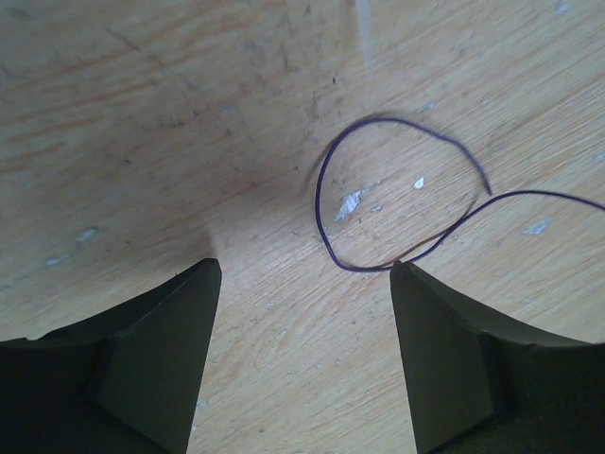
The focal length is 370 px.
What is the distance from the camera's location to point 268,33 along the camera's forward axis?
0.129 metres

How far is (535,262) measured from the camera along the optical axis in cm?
21.5

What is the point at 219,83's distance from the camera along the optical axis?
5.17 inches

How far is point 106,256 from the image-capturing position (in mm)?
146

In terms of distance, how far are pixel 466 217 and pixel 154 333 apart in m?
0.157

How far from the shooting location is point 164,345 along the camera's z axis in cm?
9.3

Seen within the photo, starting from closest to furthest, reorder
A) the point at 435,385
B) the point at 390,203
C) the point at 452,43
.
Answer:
the point at 435,385
the point at 452,43
the point at 390,203

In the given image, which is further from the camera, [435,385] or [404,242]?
[404,242]

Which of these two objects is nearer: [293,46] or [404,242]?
[293,46]

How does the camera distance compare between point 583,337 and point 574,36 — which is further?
point 583,337

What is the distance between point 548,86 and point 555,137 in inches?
1.05

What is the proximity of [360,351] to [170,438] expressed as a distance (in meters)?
0.129

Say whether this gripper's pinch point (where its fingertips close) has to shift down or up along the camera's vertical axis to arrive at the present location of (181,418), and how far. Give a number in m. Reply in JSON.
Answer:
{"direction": "down", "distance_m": 0.036}

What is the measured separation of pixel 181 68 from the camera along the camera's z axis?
0.126m

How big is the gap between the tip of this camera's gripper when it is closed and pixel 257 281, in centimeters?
2.5

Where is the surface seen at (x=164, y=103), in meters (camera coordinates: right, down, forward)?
(-0.048, -0.044, 0.129)

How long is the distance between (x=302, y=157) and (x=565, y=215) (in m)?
0.159

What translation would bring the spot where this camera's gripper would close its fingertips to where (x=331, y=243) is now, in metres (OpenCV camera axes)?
(0.020, -0.011, 0.022)

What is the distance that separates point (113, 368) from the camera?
6.9 centimetres

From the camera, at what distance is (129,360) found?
0.246 feet

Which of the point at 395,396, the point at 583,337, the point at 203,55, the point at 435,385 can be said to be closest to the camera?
the point at 435,385

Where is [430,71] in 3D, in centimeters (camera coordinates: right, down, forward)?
(5.2, -6.4, 15.0)

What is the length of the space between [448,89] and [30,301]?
0.191m

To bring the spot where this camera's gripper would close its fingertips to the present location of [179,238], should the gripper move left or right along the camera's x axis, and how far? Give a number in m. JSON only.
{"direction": "left", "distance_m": 0.044}

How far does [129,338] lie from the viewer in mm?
75

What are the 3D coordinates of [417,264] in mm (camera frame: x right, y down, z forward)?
(59, 18, 191)

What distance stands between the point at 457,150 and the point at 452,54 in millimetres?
41
